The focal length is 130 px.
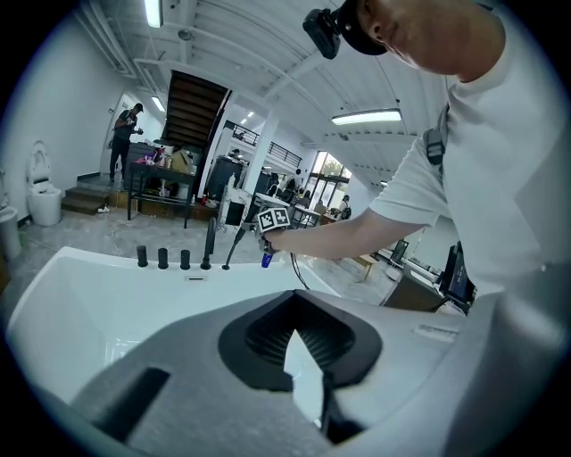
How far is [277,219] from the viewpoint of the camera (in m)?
0.44

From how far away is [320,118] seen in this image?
8.389ft

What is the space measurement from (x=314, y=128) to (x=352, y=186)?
2.90 metres

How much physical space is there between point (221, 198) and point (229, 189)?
2.371ft

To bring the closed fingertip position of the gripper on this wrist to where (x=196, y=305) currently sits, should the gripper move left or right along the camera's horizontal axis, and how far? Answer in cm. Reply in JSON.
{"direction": "left", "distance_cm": 36.5}

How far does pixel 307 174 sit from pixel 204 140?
3.96 meters

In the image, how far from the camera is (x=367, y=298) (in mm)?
1901

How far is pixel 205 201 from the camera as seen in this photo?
2.44m

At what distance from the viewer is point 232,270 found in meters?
0.68

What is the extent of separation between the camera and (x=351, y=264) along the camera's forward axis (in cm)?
311.3

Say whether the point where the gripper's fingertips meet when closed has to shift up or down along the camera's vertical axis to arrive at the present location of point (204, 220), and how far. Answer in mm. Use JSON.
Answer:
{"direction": "up", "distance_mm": 176}

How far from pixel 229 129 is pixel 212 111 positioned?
72.6 cm

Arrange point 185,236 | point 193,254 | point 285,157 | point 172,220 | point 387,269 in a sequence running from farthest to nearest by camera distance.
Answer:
point 285,157 > point 387,269 > point 172,220 > point 185,236 > point 193,254

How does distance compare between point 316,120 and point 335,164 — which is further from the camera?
point 335,164

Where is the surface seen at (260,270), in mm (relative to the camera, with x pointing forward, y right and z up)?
(786, -170, -266)

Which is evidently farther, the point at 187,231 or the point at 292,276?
the point at 187,231

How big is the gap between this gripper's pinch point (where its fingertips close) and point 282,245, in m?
0.34

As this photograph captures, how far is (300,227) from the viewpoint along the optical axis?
12.830 feet

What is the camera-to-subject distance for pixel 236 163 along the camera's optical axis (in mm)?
2616

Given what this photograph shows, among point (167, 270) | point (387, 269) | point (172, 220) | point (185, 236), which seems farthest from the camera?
point (387, 269)

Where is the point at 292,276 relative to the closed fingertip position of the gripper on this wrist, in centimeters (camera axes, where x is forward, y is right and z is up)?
(73.3, 1.2, -27.2)

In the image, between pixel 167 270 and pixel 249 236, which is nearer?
pixel 167 270

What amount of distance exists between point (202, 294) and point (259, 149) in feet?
9.06

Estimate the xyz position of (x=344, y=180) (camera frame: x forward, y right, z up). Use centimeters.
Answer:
(477.3, 211.5, 172.5)

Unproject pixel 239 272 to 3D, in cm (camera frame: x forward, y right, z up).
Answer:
(69.1, -27.0, -25.5)

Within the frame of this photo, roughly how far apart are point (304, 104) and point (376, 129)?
1.57 meters

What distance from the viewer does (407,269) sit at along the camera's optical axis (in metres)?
1.27
